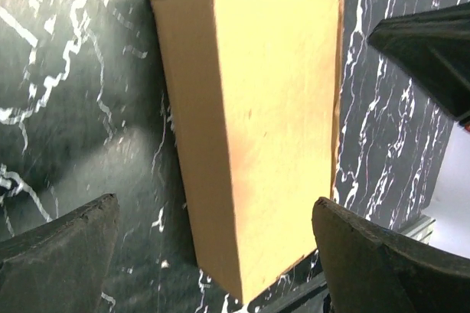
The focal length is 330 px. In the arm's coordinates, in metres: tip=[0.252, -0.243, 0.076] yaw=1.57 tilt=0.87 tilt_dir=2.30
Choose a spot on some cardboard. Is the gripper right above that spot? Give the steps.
Cardboard: at (249, 36)
Spot straight below the gripper: (145, 167)
Offset right in the image ≈ 0.027 m
Offset up in the image ≈ 0.071 m
Image right, in the arm's axes = (cos(yaw), sin(yaw)) = (cos(1.57), sin(1.57)) = (0.001, 1.000)
Image up, in the arm's axes = (-sin(yaw), cos(yaw)) = (-1.000, 0.001)
Move = offset right × image right + offset up × image up = 0.027 × (0.001, 1.000) + 0.071 × (-1.000, 0.001) = (-0.071, 0.027) m
New position = tip + move = (0.252, -0.243) + (-0.071, 0.027) = (0.181, -0.216) m
Length of the move = √((-0.071)² + 0.027²) = 0.076 m
Lined up (within 0.02 m)? 0.076 ≥ 0.02, so no
